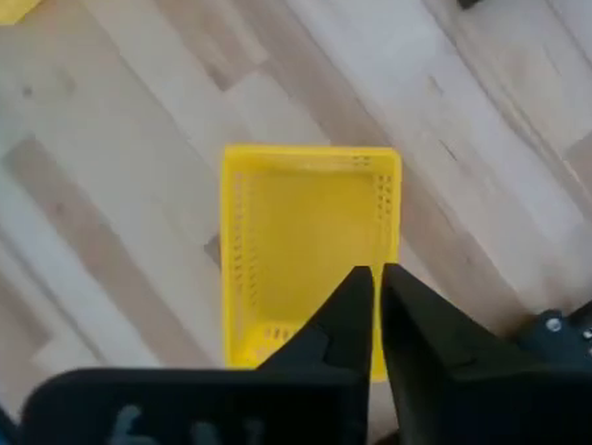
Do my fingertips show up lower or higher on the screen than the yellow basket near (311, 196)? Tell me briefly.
In the image, the fingertips appear lower than the yellow basket near (311, 196).
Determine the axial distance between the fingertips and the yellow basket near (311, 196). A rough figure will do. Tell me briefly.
Something like 8 inches.
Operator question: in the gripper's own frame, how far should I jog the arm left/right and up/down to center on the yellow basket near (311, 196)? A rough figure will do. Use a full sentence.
Move the gripper 1 inch to the left and 2 inches down.
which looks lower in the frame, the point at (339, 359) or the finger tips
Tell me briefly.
The point at (339, 359) is lower in the frame.
